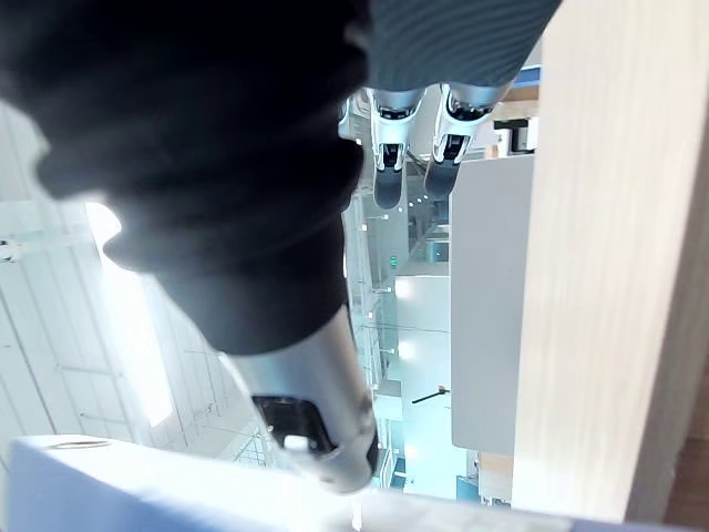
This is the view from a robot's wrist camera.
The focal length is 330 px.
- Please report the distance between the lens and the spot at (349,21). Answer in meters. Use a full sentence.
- The camera is separated from the spot at (349,21) by 0.061 meters.
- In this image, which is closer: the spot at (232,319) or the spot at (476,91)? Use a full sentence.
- Comparing the spot at (232,319) and the spot at (476,91), the smaller distance from the camera belongs to the spot at (232,319).
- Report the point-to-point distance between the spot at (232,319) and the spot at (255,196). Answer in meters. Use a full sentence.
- The spot at (232,319) and the spot at (255,196) are 0.028 meters apart.
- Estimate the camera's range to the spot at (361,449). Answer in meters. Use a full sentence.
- The spot at (361,449) appears at a camera distance of 0.098 meters.
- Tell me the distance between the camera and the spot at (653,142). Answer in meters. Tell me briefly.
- The spot at (653,142) is at a depth of 0.161 meters.
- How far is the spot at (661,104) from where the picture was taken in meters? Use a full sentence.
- As far as I can tell, the spot at (661,104) is 0.153 meters from the camera.
